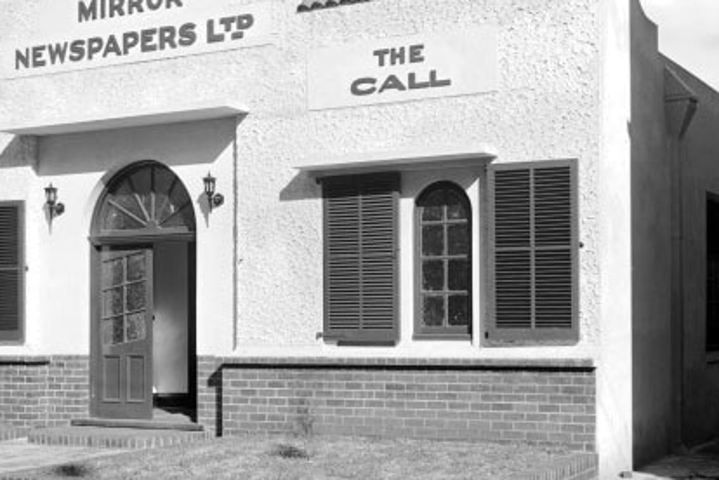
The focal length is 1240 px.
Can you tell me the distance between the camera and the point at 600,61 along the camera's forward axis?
11.4 meters

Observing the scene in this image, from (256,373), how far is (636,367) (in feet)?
12.9

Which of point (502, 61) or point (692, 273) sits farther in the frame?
point (692, 273)

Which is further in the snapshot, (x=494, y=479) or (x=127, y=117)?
(x=127, y=117)

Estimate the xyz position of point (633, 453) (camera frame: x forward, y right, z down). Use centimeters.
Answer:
(1200, 264, 206)

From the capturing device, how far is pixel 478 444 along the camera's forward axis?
11613 mm

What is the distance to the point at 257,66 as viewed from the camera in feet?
43.9

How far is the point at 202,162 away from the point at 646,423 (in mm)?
5571

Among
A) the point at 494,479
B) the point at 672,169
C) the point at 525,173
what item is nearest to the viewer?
the point at 494,479

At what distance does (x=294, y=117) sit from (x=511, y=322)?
3295 millimetres

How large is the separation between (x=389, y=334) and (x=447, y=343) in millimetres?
611

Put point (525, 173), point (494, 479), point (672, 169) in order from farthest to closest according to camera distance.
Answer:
1. point (672, 169)
2. point (525, 173)
3. point (494, 479)

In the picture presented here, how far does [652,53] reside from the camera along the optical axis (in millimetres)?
13434

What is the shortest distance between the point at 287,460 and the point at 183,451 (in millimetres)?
1394

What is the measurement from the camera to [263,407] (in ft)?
42.8

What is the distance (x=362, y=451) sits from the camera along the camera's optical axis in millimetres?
11337

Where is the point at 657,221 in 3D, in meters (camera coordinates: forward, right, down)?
(13.26, 3.19, -0.20)

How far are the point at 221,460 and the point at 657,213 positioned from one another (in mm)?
5428

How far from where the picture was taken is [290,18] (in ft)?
43.3

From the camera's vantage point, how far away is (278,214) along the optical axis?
13.2m

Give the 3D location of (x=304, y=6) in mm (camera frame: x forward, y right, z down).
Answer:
(13097, -580, -2479)

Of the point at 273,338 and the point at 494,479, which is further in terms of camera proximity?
the point at 273,338

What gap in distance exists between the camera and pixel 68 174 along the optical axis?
15.0 meters
